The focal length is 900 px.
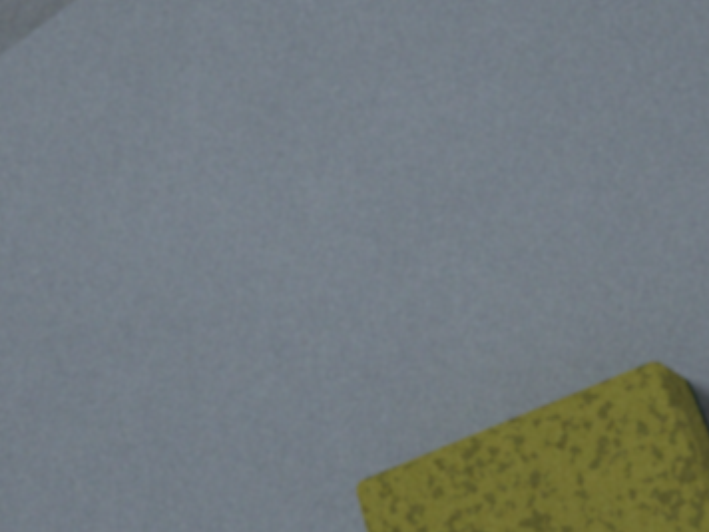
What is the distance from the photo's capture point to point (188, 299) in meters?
0.333

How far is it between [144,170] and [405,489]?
18.7 centimetres

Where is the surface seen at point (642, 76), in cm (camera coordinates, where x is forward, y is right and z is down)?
(26.0, 8.4, -5.5)

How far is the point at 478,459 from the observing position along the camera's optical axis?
0.223 metres

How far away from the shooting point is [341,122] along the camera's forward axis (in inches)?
12.40

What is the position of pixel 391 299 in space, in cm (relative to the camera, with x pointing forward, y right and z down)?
(28.7, 1.2, 1.1)

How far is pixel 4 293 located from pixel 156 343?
0.092m

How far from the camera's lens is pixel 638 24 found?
0.265 m

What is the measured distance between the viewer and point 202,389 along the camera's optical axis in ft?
1.048

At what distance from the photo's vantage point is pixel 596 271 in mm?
254

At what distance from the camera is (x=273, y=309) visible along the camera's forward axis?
1.021 feet

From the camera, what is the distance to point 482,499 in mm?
220

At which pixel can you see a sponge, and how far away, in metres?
(560, 485), 0.211 metres
